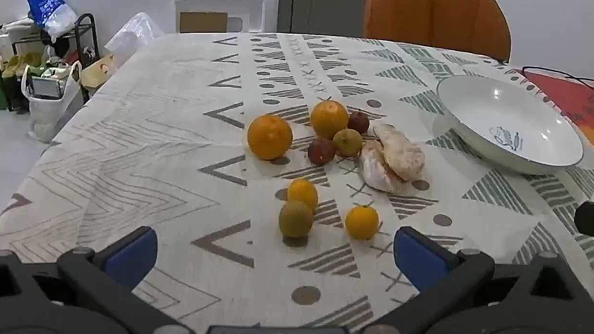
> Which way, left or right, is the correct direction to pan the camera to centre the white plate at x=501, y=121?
Right.
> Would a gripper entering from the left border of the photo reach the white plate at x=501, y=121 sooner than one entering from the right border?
No.
